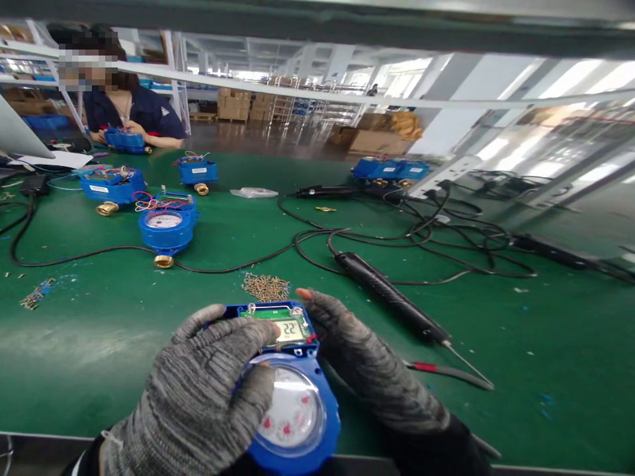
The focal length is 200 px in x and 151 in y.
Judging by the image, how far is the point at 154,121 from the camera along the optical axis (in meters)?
0.803

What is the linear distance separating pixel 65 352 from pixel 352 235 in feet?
1.995

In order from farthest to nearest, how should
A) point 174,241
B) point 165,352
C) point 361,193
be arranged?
1. point 361,193
2. point 174,241
3. point 165,352

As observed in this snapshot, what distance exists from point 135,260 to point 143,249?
0.037 meters

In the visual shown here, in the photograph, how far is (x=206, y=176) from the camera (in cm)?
52.9

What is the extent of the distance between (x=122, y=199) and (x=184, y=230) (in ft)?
0.846

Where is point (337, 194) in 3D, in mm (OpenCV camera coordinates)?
(55, -197, 776)

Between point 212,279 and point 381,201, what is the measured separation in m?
0.671

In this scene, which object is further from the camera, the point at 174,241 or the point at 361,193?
the point at 361,193

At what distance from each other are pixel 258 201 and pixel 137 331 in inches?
20.27

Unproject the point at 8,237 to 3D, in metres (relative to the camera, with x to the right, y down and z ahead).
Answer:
(-0.633, -0.002, 0.227)

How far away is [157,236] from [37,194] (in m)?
0.532

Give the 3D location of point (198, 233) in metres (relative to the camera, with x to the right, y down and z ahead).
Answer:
(-0.265, -0.013, 0.414)

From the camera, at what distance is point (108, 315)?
21.4 centimetres

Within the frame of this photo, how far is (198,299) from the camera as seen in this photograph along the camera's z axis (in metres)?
0.285

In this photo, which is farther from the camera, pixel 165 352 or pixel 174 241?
pixel 174 241

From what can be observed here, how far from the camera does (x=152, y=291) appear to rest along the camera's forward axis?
10.44 inches

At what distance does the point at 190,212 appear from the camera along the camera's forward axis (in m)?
0.328

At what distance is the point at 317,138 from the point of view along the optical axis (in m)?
8.434

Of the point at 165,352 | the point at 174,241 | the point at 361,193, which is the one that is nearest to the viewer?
the point at 165,352

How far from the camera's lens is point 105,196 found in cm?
33.6

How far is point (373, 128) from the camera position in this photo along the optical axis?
5434mm
